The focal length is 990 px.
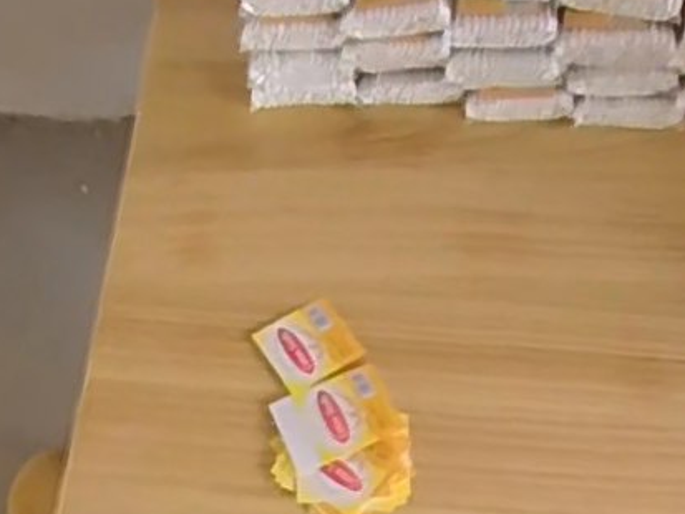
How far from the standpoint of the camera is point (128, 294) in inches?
19.62

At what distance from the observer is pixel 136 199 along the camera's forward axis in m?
0.53

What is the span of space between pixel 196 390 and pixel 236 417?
0.02m

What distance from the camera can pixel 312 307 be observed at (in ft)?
1.64

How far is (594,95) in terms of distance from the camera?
0.54 metres

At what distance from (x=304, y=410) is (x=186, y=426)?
0.184 ft

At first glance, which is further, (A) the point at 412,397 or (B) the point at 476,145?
(B) the point at 476,145

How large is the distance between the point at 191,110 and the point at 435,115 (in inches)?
5.47

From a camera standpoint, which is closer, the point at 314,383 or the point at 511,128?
the point at 314,383

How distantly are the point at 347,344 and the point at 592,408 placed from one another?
0.391 feet

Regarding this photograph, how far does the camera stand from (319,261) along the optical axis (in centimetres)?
51.5

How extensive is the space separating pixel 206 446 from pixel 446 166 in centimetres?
20.0

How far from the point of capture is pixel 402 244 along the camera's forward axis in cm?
51.9

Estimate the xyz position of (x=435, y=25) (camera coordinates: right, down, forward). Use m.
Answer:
(0.048, -0.120, 0.518)

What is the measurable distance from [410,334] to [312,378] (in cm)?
5.5

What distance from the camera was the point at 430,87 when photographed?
55.4 cm

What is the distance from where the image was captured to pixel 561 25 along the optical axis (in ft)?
1.70

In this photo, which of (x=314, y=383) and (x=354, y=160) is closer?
(x=314, y=383)

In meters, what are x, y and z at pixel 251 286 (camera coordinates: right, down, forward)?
(-0.047, 0.015, 0.505)

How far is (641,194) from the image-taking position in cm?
53.2

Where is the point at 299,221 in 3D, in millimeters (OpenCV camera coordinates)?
(-23, -19, 530)
